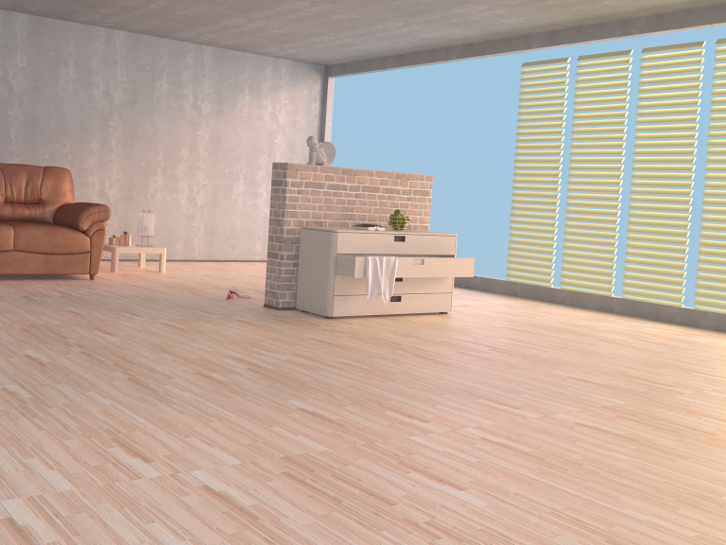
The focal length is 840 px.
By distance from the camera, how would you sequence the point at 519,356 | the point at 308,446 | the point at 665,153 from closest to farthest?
the point at 308,446, the point at 519,356, the point at 665,153

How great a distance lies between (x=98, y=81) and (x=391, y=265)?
15.1 ft

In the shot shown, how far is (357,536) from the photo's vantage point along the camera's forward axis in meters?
2.08

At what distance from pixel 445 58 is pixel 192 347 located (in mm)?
5426

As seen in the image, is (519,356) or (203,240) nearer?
(519,356)

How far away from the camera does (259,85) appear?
32.3ft

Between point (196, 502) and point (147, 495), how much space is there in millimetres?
138

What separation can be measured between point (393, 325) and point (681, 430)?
2524 mm

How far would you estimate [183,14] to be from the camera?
7765 mm

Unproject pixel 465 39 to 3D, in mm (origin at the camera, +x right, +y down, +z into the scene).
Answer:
(1012, -2304, 8267)

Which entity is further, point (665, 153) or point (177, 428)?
point (665, 153)

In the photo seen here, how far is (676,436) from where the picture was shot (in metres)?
3.28

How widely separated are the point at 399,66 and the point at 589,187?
2903 mm

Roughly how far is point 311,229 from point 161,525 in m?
3.94

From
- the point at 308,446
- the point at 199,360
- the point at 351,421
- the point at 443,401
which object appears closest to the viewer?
the point at 308,446

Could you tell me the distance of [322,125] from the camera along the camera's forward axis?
10.5 metres

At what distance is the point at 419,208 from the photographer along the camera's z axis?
265 inches

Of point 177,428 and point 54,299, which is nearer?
point 177,428

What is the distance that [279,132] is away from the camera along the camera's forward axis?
33.2 feet

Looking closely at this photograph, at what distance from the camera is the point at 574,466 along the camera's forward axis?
279cm

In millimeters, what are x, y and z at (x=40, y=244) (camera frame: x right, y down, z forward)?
(-2640, -227, 6724)

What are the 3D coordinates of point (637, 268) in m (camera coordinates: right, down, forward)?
(2.27, -0.04, 7.09)

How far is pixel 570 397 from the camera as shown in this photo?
382 centimetres
